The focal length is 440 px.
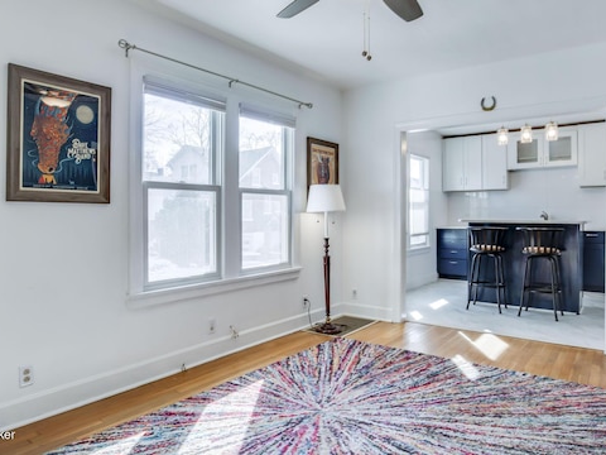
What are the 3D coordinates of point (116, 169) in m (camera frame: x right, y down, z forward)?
(-1.20, -0.37, 2.83)

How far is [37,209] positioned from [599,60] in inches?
169

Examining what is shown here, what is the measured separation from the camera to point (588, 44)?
3.67 metres

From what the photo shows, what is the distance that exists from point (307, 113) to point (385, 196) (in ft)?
3.98

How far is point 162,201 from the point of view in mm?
3126

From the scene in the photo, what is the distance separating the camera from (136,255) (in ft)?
9.59

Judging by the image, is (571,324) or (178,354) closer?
(178,354)

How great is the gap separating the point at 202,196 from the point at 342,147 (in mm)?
2137

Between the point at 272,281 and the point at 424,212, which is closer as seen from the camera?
the point at 272,281

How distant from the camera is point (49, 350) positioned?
250 centimetres

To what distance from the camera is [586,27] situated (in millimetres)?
3331

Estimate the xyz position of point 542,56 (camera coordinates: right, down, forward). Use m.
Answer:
(2.09, -1.50, 3.88)

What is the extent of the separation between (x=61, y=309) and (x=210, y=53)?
84.6 inches

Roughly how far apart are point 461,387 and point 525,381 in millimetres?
483

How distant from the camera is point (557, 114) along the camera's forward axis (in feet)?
12.7

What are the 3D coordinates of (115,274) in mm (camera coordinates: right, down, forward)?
(-1202, 304, 2824)

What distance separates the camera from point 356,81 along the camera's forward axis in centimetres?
472

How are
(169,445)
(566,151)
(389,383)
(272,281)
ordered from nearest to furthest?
(169,445)
(389,383)
(272,281)
(566,151)

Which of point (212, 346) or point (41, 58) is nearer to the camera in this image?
point (41, 58)

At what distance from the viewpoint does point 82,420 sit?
7.99 feet

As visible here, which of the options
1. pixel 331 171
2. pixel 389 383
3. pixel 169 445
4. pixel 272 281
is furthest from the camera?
pixel 331 171

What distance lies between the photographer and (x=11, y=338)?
2352 mm

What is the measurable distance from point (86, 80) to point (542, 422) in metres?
3.25
